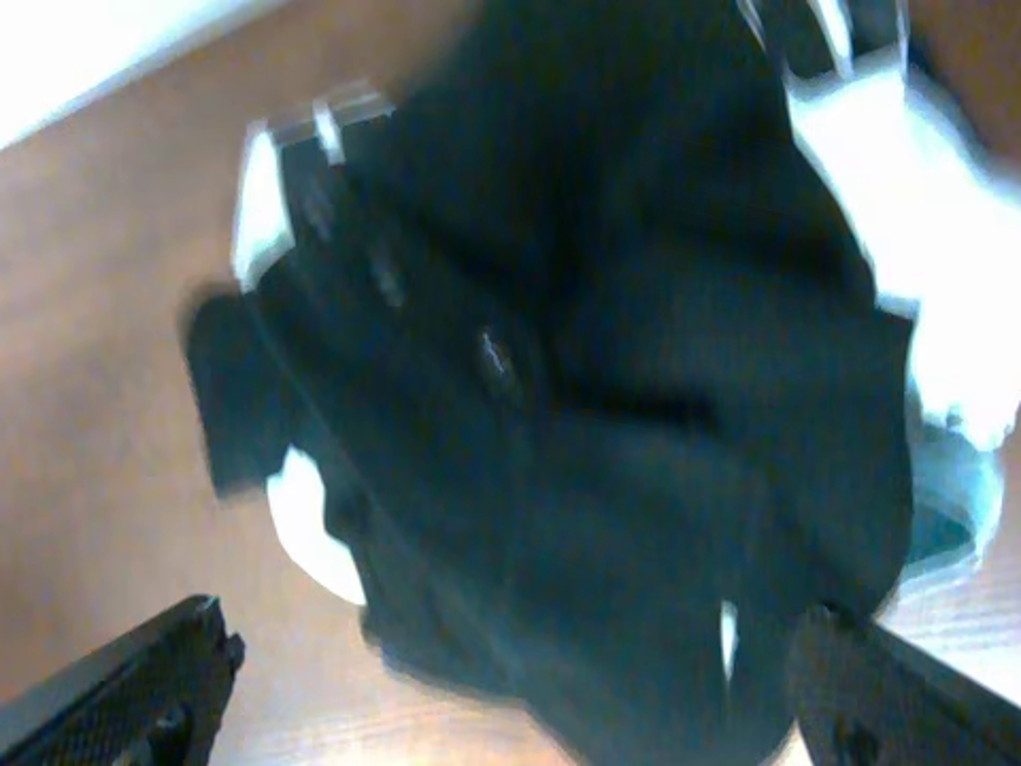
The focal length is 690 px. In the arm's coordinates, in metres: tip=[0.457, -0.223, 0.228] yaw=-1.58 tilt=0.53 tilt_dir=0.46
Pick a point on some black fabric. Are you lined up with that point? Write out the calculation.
Black fabric: pixel (590, 386)
Going straight down, the gripper lands at: (613, 509)
Gap right in the image ~ -0.008 m
Gap up in the image ~ 0.039 m
Image right, in the arm's axes = (cos(yaw), sin(yaw)) = (cos(-1.58), sin(-1.58)) = (-0.009, -1.000)
Image up, in the arm's axes = (-sin(yaw), cos(yaw)) = (1.000, -0.009)
Move = gap right * image right + gap up * image up = -0.008 * (-0.009, -1.000) + 0.039 * (1.000, -0.009) = (0.039, 0.008) m
Goal = tip + move = (0.457, -0.223) + (0.039, 0.008) = (0.496, -0.215) m
Length of the move = sqrt(0.039**2 + 0.008**2) = 0.040 m
Lined up (within 0.02 m)? 0.040 >= 0.02, so no
